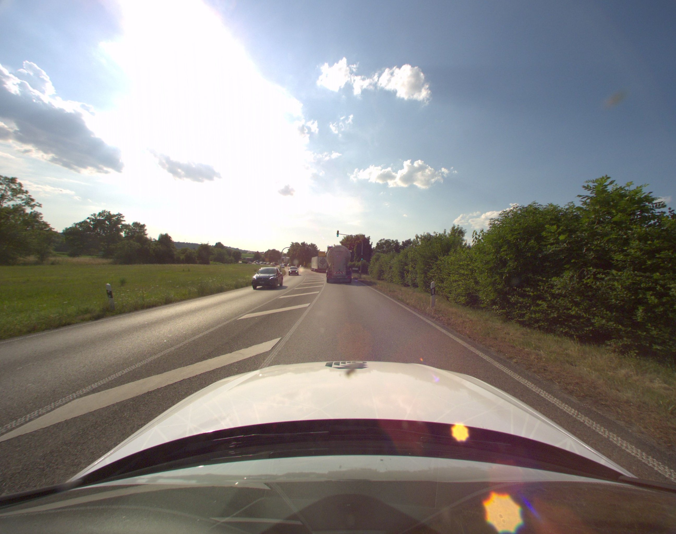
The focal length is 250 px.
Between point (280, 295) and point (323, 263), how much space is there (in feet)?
158

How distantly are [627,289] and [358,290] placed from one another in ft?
43.8

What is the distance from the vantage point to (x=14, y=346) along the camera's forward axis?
489 centimetres

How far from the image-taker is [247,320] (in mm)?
7308

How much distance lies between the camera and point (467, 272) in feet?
32.4

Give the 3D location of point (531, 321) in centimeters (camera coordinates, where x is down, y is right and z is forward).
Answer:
(149, 507, 680)

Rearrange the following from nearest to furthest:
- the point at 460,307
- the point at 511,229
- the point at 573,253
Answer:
1. the point at 573,253
2. the point at 511,229
3. the point at 460,307

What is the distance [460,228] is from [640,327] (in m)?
20.4

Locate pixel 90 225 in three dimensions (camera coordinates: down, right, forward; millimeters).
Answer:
(-11214, -71058, 71308)

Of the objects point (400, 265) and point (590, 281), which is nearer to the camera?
point (590, 281)

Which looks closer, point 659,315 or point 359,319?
point 659,315

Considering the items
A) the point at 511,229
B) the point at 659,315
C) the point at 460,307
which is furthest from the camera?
the point at 460,307

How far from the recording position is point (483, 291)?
820 centimetres

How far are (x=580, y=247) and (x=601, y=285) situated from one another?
88 cm

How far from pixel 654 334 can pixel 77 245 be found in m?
103

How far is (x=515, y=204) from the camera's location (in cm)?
788

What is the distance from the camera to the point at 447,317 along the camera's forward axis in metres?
7.29

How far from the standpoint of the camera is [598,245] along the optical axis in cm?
558

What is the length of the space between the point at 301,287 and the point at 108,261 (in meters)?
59.6

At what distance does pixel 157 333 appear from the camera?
5815 millimetres

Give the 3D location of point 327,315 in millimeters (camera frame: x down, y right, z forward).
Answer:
(1552, -490, 7896)

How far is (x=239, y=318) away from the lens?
25.2 feet

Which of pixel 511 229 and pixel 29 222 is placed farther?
pixel 29 222
